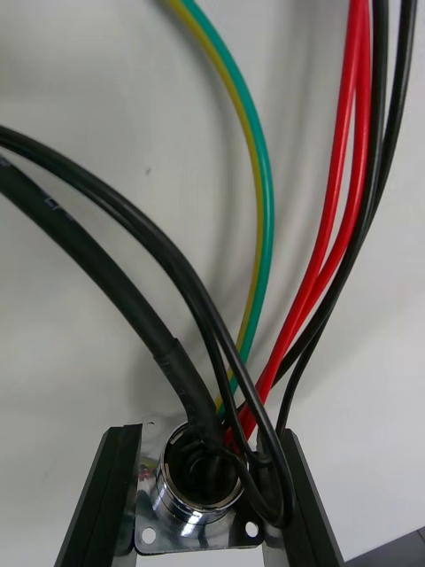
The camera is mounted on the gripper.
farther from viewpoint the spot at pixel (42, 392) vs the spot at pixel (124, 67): the spot at pixel (42, 392)
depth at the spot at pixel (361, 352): 11 centimeters
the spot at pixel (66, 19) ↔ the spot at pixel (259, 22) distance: 4 centimeters
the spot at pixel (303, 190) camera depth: 9 centimeters
